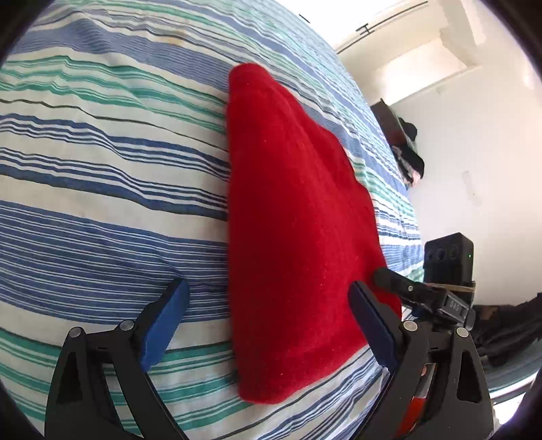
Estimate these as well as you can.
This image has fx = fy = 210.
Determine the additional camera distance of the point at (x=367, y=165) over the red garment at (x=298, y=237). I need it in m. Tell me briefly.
By about 0.262 metres.
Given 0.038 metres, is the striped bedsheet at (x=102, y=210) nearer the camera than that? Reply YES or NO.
NO
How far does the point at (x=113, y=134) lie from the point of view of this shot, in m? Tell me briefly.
The depth is 0.093 metres.
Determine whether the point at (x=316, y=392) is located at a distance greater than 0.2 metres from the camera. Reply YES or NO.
NO
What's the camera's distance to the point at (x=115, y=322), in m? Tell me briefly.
Somewhere near 0.071 metres.
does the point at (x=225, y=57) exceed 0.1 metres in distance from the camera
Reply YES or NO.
YES
